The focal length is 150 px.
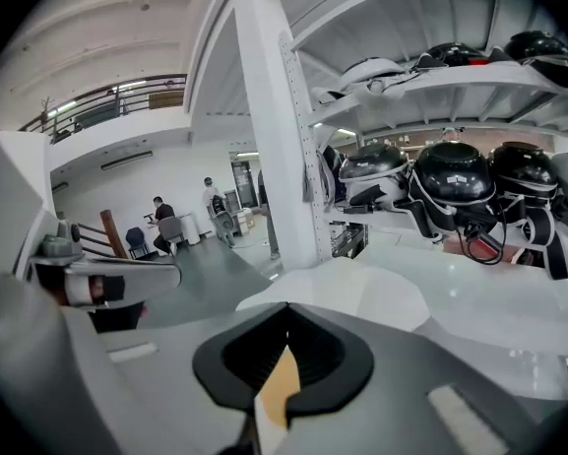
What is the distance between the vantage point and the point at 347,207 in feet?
1.729

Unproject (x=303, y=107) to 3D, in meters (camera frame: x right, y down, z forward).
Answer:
(0.082, -0.526, 0.552)

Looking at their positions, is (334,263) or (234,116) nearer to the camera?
(334,263)

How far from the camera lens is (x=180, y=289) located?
1.518 m

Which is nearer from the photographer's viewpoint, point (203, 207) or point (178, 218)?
point (178, 218)

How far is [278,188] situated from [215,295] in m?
1.275

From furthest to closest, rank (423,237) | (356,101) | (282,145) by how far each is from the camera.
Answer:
(282,145)
(356,101)
(423,237)

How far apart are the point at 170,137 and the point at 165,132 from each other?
499mm

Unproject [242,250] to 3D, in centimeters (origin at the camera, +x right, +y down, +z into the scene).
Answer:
(-86.0, 47.8, 301.1)

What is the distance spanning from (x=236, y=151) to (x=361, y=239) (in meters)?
4.398

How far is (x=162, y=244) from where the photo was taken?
97.55 inches

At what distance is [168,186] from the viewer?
9.648 ft

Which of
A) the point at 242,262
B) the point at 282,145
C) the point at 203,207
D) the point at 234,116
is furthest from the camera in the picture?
the point at 203,207

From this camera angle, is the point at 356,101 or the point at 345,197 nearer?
the point at 356,101

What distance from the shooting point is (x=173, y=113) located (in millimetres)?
1927

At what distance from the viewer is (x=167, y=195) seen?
2.955 m

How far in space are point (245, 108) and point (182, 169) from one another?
6.592 feet

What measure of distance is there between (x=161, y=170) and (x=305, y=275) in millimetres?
3940

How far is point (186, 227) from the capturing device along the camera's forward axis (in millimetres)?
2982

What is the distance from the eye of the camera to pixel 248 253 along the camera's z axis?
9.316 feet

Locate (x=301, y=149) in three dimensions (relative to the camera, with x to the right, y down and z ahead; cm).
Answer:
(7.9, -36.0, 63.8)

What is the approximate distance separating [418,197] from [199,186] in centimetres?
404.6

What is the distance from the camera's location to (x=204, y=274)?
1808 mm
